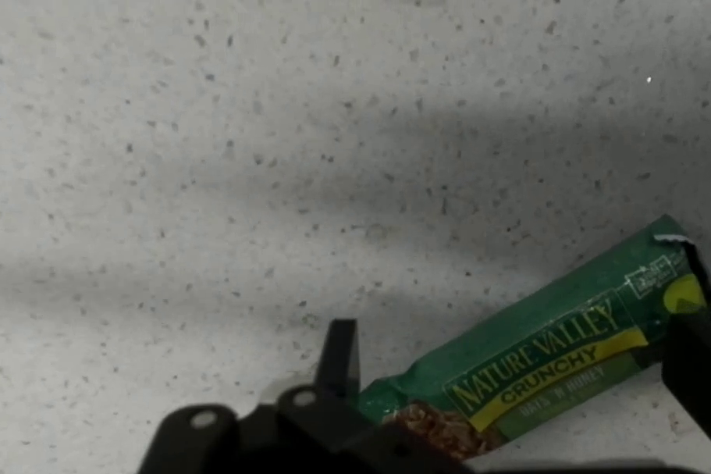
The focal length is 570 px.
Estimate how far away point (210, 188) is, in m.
0.182
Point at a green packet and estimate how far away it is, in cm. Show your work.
Location: (574, 340)
Edges: (513, 305), (572, 407)
Size in the image = √((572 − 513)² + (407 − 305)²) = 118 px
True size ≈ 4.1 cm
Distance = focal length × true size / size in the image = 570 × 4.1 / 118 = 19.8 cm
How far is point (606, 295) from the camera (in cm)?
18.0
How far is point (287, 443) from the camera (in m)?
0.110
